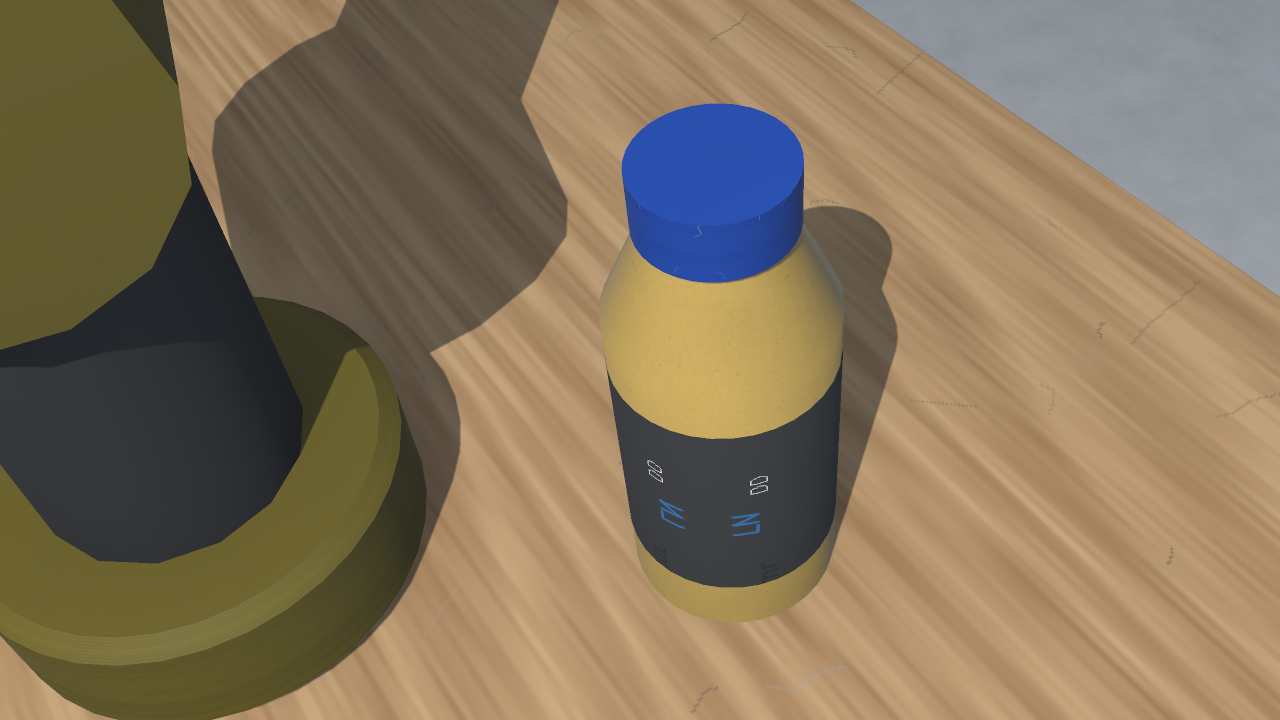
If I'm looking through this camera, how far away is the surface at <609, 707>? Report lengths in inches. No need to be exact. 11
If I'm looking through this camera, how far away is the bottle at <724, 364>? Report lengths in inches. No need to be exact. 9
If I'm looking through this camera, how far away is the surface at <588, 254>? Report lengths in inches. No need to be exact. 14
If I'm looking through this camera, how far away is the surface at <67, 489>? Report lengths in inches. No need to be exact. 10
